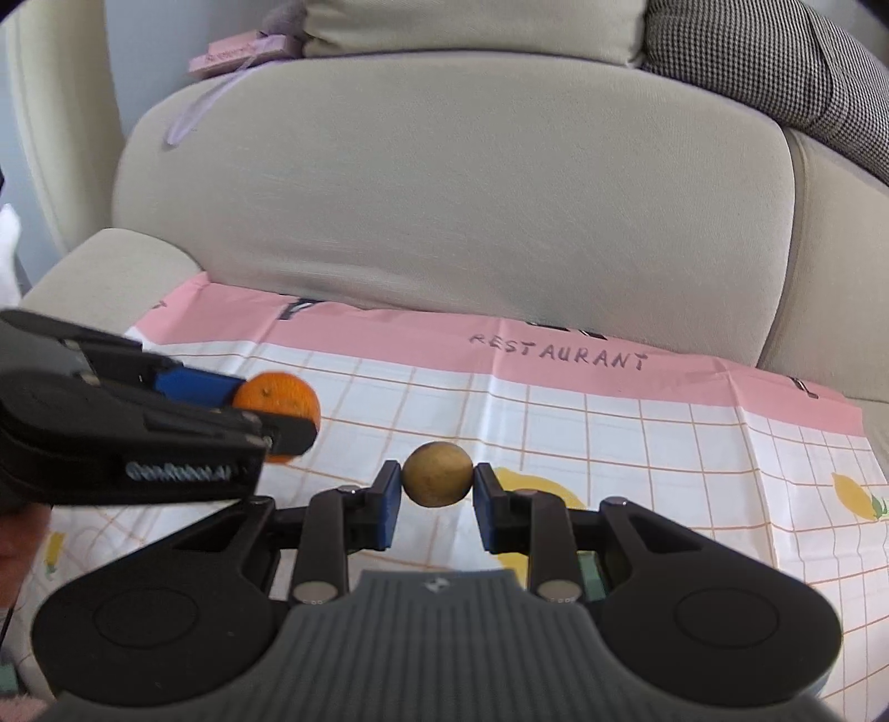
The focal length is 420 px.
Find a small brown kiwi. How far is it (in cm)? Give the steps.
Location: (436, 475)
Edge pixels: (437, 441), (437, 506)
Apparent span = 506 - 441 = 65 px
Physical span ≈ 2.3 cm
Distance = focal length * physical span / apparent span = 420 * 2.3 / 65 = 14.9 cm
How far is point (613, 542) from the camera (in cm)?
7.4
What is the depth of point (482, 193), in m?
0.39
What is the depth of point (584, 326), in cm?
41.7
